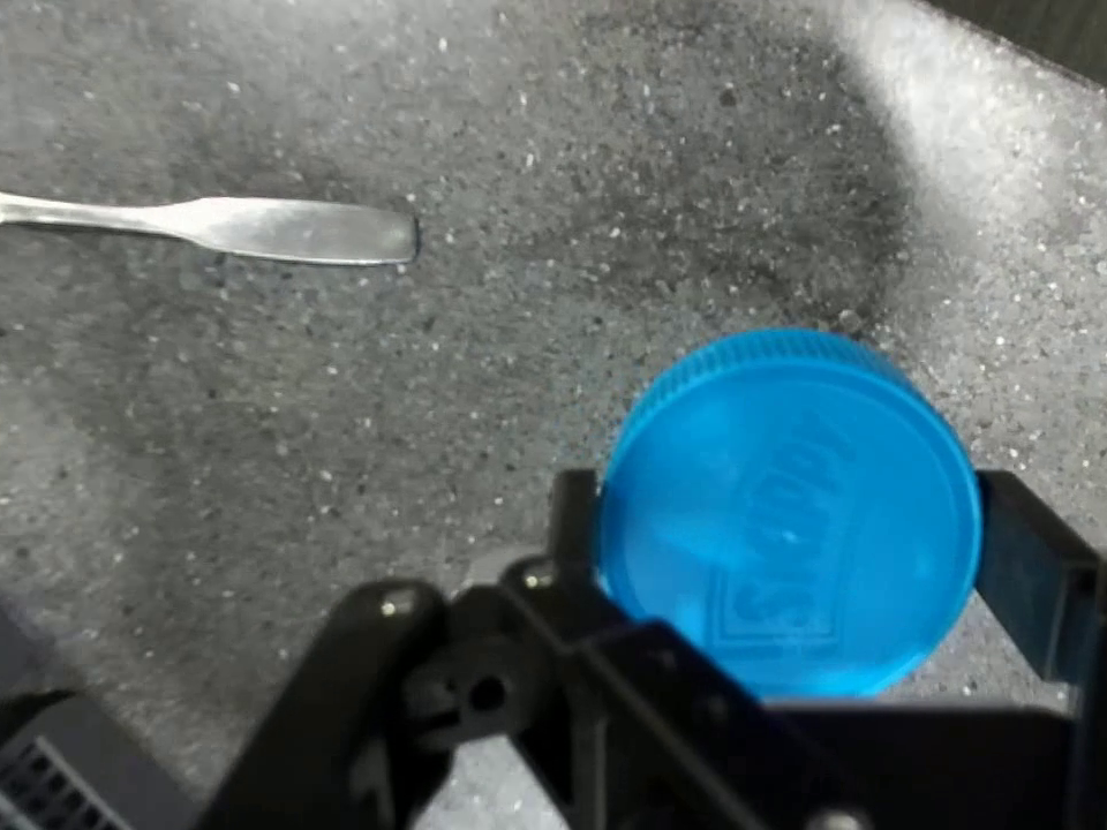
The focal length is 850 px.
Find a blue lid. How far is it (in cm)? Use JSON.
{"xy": [790, 502], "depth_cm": 14.7}
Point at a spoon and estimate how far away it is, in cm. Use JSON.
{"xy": [271, 228], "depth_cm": 22.4}
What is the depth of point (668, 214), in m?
0.22
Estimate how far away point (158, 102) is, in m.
0.22
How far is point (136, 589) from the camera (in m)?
0.26
